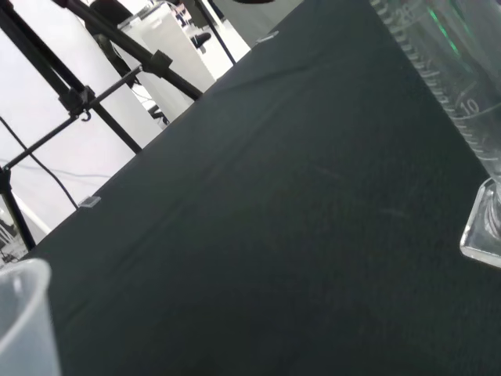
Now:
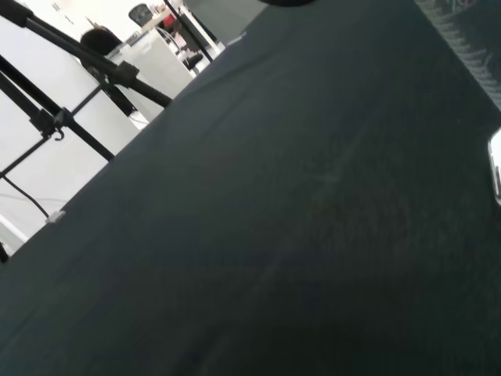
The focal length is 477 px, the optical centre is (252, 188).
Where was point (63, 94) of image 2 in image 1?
[70, 63]
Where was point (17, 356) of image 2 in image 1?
[79, 340]
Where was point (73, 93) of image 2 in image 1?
[80, 63]
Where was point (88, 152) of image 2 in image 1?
[92, 123]
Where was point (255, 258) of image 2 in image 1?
[326, 280]
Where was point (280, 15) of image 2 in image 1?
[316, 21]
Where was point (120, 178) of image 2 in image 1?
[158, 171]
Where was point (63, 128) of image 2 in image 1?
[90, 110]
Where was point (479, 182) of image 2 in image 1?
out of view
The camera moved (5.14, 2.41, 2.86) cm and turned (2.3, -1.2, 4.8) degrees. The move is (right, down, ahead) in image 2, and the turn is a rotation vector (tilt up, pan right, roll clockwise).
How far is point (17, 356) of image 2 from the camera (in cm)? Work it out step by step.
Match in image 1: (79, 340)
Lens distortion: small
With the camera's turn undone = (79, 340) rotated by (-2.3, 1.2, -4.8) degrees = (102, 374)
Shift in x = 102 − 17 = 85 px
Pixels from centre = 102 − 252 = -150 px
Depth = (focal length × move right − pixels from centre × move ahead) ÷ shift = (477 × 5.14 − (-150) × 2.86) ÷ 85 = (2451.78 − (-429)) ÷ 85 = 2880.78 ÷ 85 = 33.9 cm
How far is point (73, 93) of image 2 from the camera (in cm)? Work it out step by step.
Match in image 1: (80, 63)
Lens distortion: small
With the camera's turn undone = (80, 63) rotated by (-2.3, 1.2, -4.8) degrees = (84, 98)
Shift in x = 84 − 73 = 11 px
Pixels from centre = 84 − 252 = -168 px
Depth = (focal length × move right − pixels from centre × move ahead) ÷ shift = (477 × 5.14 − (-168) × 2.86) ÷ 11 = (2451.78 − (-480.48)) ÷ 11 = 2932.26 ÷ 11 = 266.6 cm
